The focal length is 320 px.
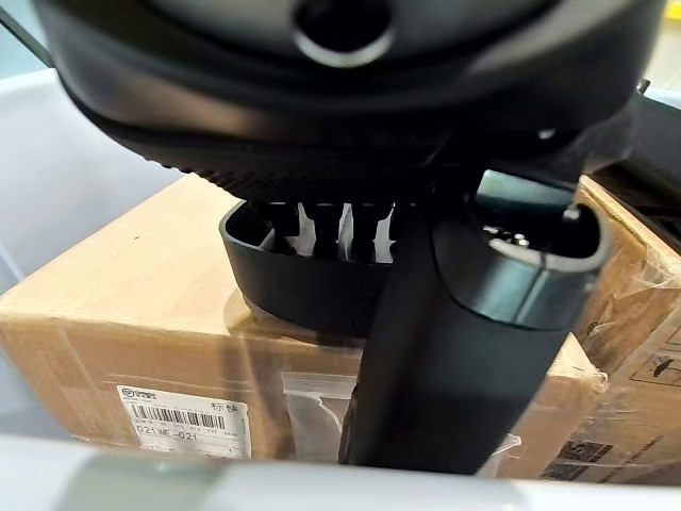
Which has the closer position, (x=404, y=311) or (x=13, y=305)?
(x=404, y=311)

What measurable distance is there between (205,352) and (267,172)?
0.353 ft

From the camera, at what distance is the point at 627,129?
0.207 ft

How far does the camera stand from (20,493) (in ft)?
0.192

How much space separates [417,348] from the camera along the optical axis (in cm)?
7.3

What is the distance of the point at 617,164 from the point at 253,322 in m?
0.242

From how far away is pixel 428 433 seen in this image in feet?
0.262

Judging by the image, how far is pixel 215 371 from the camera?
14.8 cm

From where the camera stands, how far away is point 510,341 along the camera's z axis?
6.3 centimetres

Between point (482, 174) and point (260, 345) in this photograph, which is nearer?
point (482, 174)

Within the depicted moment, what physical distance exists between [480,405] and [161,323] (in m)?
0.134

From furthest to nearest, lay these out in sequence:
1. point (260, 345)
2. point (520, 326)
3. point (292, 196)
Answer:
point (260, 345) → point (292, 196) → point (520, 326)

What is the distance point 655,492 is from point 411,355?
6.0 centimetres

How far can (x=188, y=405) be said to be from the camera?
0.534 ft

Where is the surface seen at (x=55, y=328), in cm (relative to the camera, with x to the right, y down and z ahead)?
(-13.5, 2.7, 14.5)

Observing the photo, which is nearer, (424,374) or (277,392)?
(424,374)

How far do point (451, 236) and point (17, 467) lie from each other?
0.097m

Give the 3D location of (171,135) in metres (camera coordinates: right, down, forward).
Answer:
(-0.033, -0.023, 0.057)

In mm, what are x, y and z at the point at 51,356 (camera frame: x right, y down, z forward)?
(-145, 42, 153)

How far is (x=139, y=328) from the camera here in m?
0.141

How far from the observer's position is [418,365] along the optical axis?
0.073m

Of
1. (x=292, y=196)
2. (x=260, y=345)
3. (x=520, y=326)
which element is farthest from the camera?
(x=260, y=345)

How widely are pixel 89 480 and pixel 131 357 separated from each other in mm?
101
